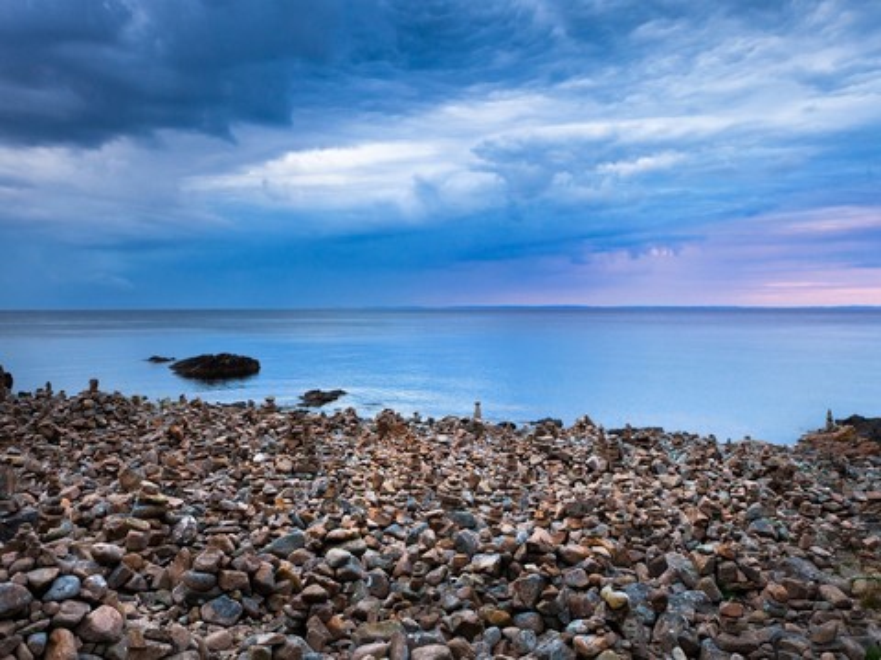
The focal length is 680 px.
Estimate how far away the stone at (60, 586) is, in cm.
413.3
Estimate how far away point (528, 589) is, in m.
4.934
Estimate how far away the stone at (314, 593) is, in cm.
472.3
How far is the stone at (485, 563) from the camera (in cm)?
527.0
